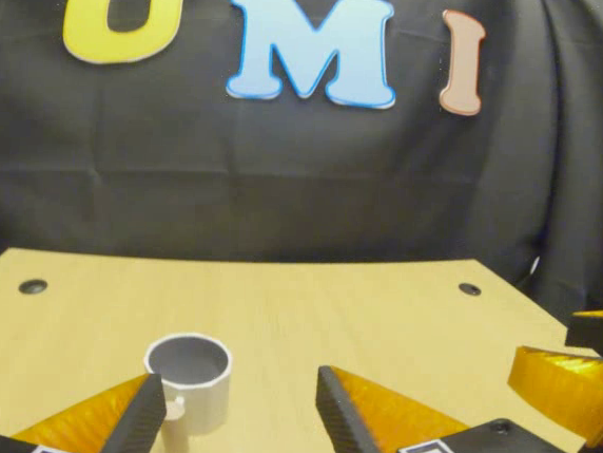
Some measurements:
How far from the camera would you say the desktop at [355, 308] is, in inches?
The desktop at [355, 308] appears at a camera distance of 21.6 in.
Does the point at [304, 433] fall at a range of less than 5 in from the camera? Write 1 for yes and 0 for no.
0
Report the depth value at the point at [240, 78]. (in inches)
In camera coordinates, the point at [240, 78] has a depth of 23.4 in.
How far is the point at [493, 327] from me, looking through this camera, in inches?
The point at [493, 327] is at a depth of 20.2 in.
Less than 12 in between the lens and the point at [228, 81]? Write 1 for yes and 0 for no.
0
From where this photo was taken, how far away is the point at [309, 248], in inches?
The range from the camera to the point at [309, 248] is 30.4 in.
